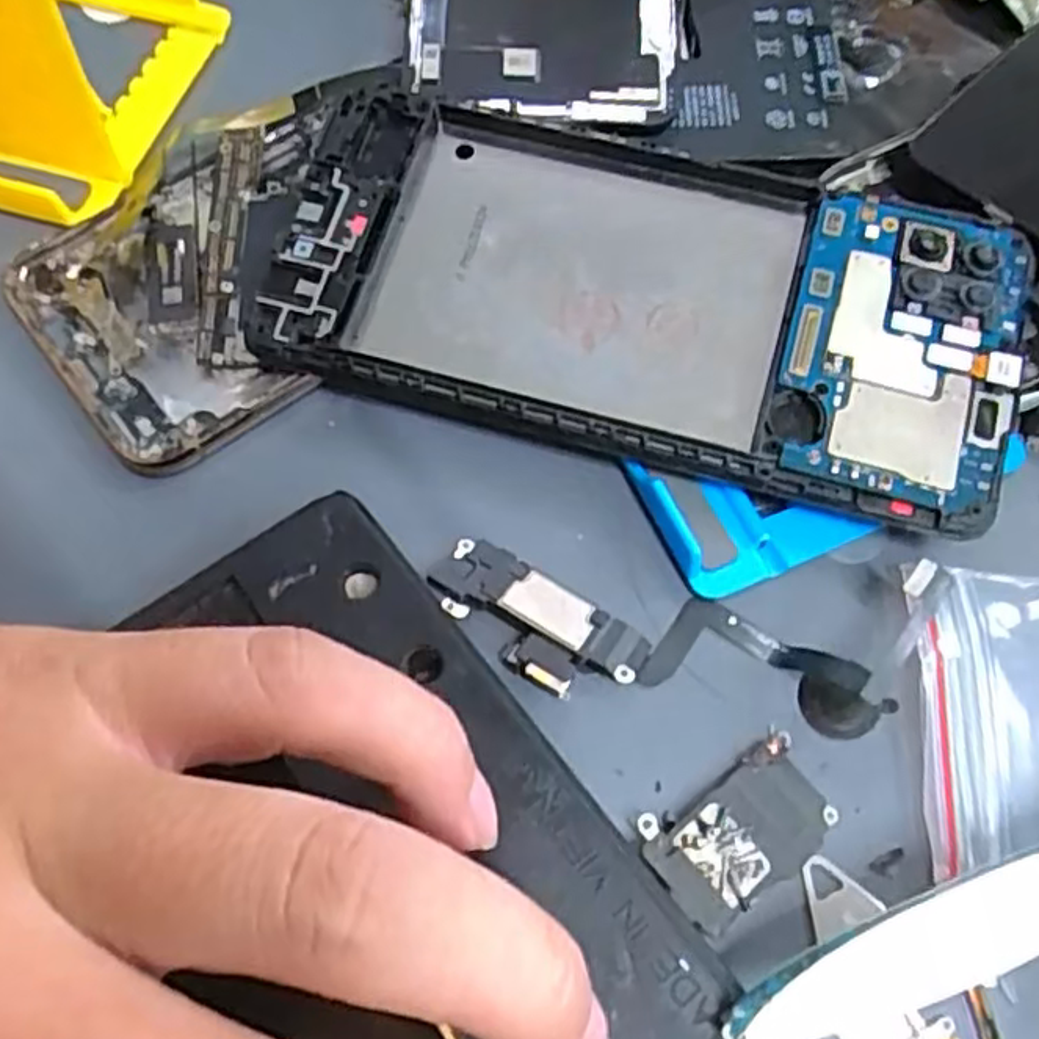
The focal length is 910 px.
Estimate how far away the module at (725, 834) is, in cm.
16.3
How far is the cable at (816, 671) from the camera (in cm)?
17.7
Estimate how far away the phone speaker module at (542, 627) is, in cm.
17.9
